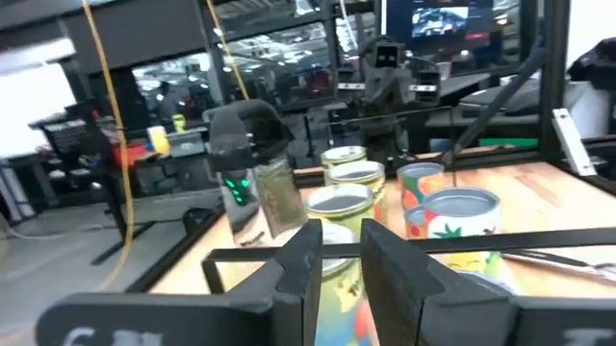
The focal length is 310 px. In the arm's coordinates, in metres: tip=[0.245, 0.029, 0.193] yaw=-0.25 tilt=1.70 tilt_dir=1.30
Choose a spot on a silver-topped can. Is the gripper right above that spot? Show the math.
Silver-topped can: pixel (362, 172)
Spot straight below the gripper: below the picture
Gap right in the picture ≈ 0.043 m
Gap up in the picture ≈ 0.256 m
Picture right, in the arm's axes = (cos(yaw), sin(yaw)) = (cos(-0.25), sin(-0.25)) = (0.969, -0.247)
Picture up, in the arm's axes = (-sin(yaw), cos(yaw)) = (0.247, 0.969)
Move = gap right × picture right + gap up × picture up = 0.043 × (0.969, -0.247) + 0.256 × (0.247, 0.969) = (0.105, 0.237) m
Target = tip + move = (0.245, 0.029) + (0.105, 0.237) = (0.350, 0.266) m
Distance to move = √(0.105² + 0.237²) = 0.259 m
Lined up (within 0.02 m)? 0.259 ≥ 0.02, so no
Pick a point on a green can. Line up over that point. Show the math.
Green can: pixel (341, 203)
Spot straight below the gripper: below the picture
Gap right in the picture ≈ 0.010 m
Gap up in the picture ≈ 0.177 m
Picture right, in the arm's axes = (cos(yaw), sin(yaw)) = (cos(-0.25), sin(-0.25)) = (0.969, -0.247)
Picture up, in the arm's axes = (-sin(yaw), cos(yaw)) = (0.247, 0.969)
Move = gap right × picture right + gap up × picture up = 0.010 × (0.969, -0.247) + 0.177 × (0.247, 0.969) = (0.053, 0.169) m
Target = tip + move = (0.245, 0.029) + (0.053, 0.169) = (0.298, 0.198) m
Distance to move = √(0.053² + 0.169²) = 0.177 m
Already lined up (within 0.02 m)? 0.177 ≥ 0.02, so no
